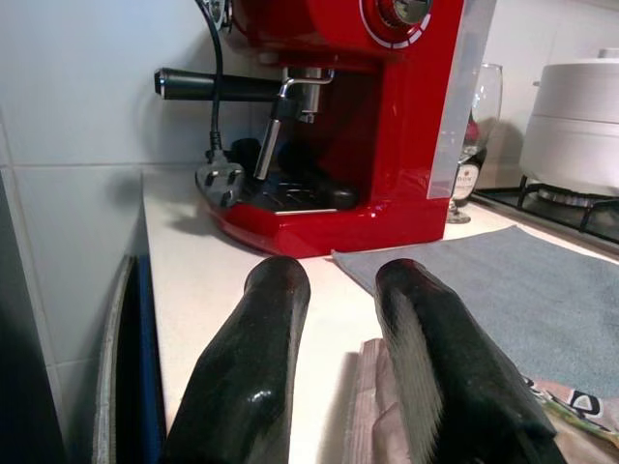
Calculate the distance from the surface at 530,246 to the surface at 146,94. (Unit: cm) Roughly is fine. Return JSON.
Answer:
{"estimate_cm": 49}
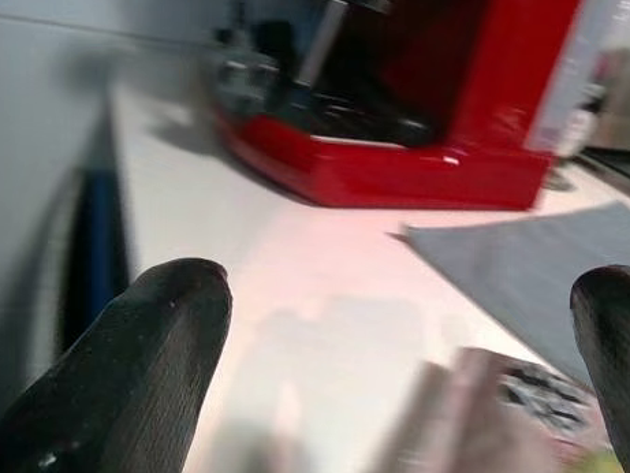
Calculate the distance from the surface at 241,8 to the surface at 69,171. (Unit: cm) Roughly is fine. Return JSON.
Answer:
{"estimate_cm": 26}
